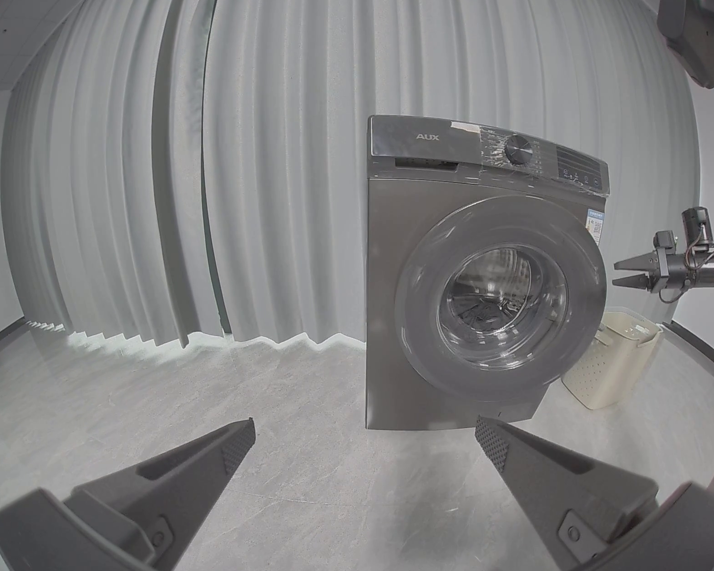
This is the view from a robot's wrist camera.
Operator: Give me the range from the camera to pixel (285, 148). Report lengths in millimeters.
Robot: 882 mm or so.
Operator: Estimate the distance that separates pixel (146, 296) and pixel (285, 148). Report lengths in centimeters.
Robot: Roughly 92.2 cm in a straight line.
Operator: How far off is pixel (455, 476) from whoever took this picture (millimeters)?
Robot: Approximately 512 mm.
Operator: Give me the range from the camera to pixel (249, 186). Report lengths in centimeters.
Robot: It's 91.1 cm away.
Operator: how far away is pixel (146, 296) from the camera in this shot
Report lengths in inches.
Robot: It's about 35.1 in away.
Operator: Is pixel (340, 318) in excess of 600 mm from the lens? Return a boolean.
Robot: True
